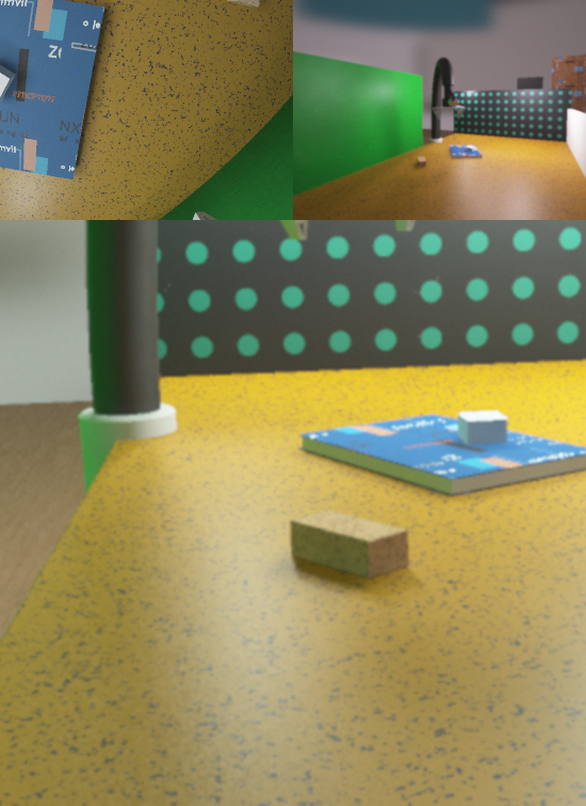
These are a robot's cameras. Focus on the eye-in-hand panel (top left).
Point <276, 192> lies at a distance from the book at <39, 84> of about 62 cm.
The range from the camera to the book at <39, 84> is 23 cm.
The direct distance between point <224, 144> and point <136, 105> works out to 14 cm.
Relative to the camera, point <69, 158> sits at a depth of 27 cm.
